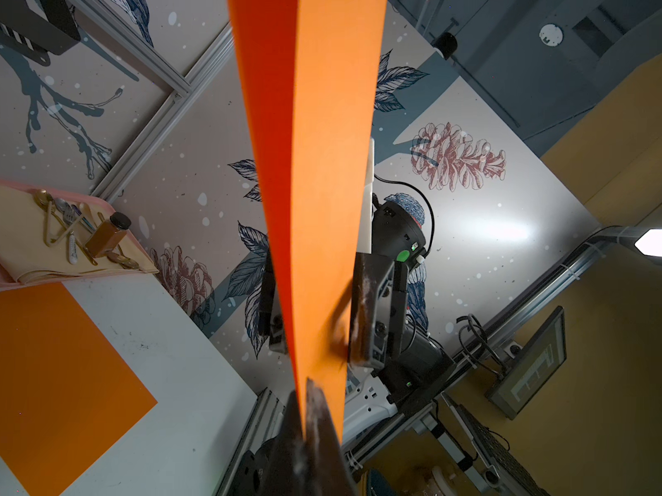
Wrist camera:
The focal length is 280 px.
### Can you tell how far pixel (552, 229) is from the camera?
Around 76.7 centimeters.

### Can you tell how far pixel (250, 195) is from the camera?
Around 77.9 centimeters.

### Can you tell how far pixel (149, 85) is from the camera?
Around 68.5 centimeters.

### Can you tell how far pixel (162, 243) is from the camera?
Around 79.7 centimeters.

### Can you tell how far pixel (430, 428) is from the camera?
Around 76.9 centimeters.

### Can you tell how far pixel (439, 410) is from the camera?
Around 79.5 centimeters.

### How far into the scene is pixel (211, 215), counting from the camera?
Around 78.7 centimeters.

